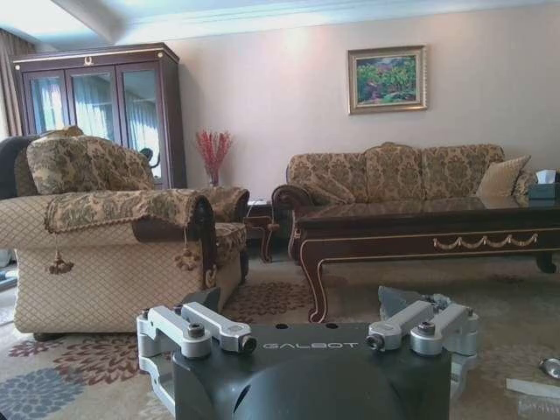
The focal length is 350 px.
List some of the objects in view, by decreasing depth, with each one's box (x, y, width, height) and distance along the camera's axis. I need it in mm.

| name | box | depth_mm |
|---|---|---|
| red dried flower arrangement | [196, 130, 36, 56] | 3621 |
| gold framed painting | [347, 46, 81, 69] | 3520 |
| dark wooden glass cabinet | [12, 43, 174, 145] | 3367 |
| brown floral sofa | [272, 143, 264, 76] | 3302 |
| wooden side table | [243, 200, 36, 62] | 2907 |
| beige striped pillow | [476, 156, 54, 41] | 2891 |
| dark wooden coffee table | [296, 197, 264, 125] | 1532 |
| brown floral sofa | [0, 130, 248, 203] | 1456 |
| white plastic strip | [506, 378, 54, 20] | 1061 |

